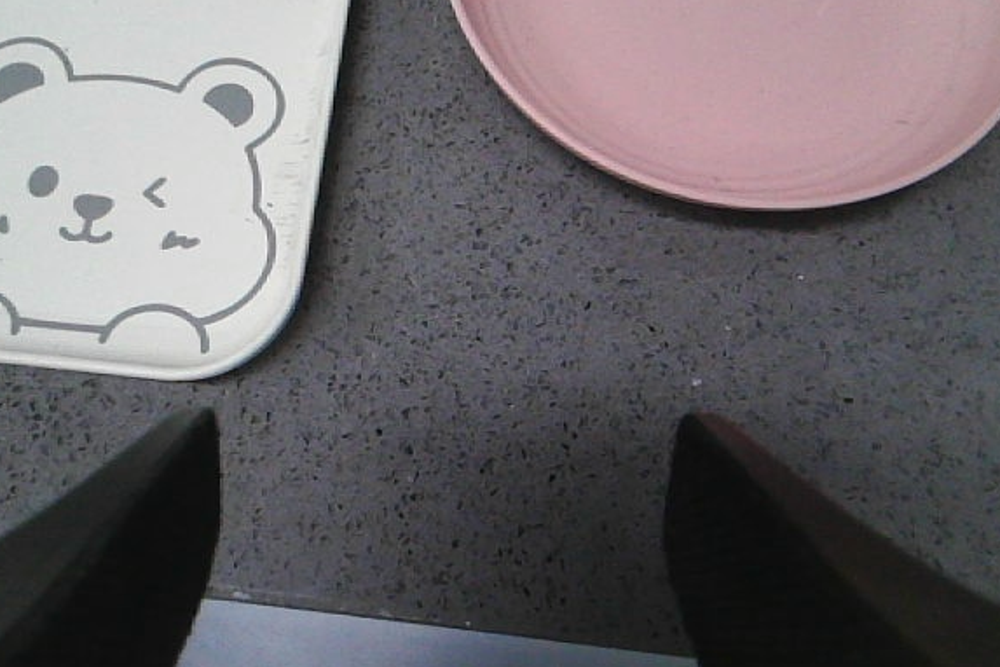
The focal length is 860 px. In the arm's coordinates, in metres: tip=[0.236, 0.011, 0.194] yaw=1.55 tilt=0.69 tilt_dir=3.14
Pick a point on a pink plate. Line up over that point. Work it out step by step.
Pink plate: at (744, 37)
Where the gripper would land: (446, 511)
Gap right in the image ≈ 0.102 m
Gap up in the image ≈ 0.161 m
Image right, in the arm's axes = (cos(yaw), sin(yaw)) = (cos(1.55), sin(1.55)) = (0.021, 1.000)
Image up, in the arm's axes = (-sin(yaw), cos(yaw)) = (-1.000, 0.021)
Move = gap right × image right + gap up × image up = 0.102 × (0.021, 1.000) + 0.161 × (-1.000, 0.021) = (-0.159, 0.105) m
Target = tip + move = (0.236, 0.011) + (-0.159, 0.105) = (0.077, 0.116) m
Distance to move = √((-0.159)² + 0.105²) = 0.191 m
Lined up before moving (within 0.02 m)? 0.191 ≥ 0.02, so no
